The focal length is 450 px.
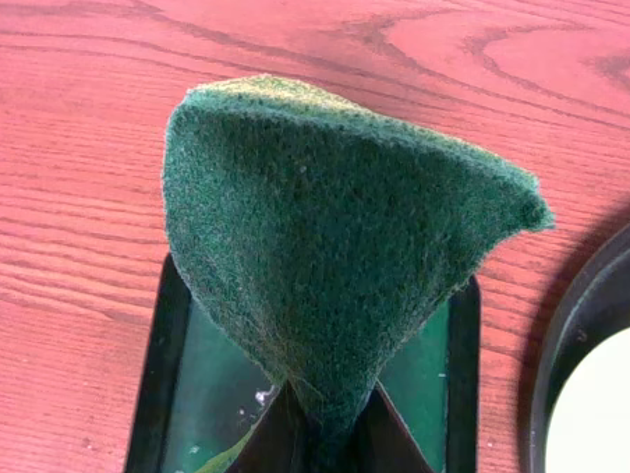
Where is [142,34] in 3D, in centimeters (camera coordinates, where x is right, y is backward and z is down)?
(-13.7, -36.6, -16.1)

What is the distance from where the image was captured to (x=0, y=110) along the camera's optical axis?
348 millimetres

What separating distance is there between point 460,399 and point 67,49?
0.385m

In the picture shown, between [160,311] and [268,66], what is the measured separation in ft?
0.668

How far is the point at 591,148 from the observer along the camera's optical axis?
332 millimetres

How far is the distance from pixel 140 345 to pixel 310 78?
22.9 cm

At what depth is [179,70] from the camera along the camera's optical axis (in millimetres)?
356

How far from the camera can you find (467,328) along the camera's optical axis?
268 mm

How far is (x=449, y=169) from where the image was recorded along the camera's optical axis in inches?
2.79

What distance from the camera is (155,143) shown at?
13.32 inches

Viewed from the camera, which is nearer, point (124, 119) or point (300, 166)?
point (300, 166)

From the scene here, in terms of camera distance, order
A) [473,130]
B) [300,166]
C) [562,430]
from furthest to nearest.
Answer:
[473,130]
[562,430]
[300,166]

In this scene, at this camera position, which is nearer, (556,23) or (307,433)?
(307,433)

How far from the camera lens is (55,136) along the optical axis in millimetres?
341

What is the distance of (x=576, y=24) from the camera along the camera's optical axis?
36.3cm

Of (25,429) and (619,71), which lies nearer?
(25,429)

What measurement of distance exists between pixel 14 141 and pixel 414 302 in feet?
1.196

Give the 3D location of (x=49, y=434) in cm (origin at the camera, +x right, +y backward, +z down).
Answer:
(-16.4, -28.2, 12.2)

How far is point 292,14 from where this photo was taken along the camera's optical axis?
1.210ft

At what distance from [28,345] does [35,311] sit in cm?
2.2

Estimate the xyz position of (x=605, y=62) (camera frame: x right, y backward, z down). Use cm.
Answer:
(23.4, -35.3, -14.0)

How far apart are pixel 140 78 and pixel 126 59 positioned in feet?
0.072

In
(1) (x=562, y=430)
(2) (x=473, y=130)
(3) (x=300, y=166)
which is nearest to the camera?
(3) (x=300, y=166)
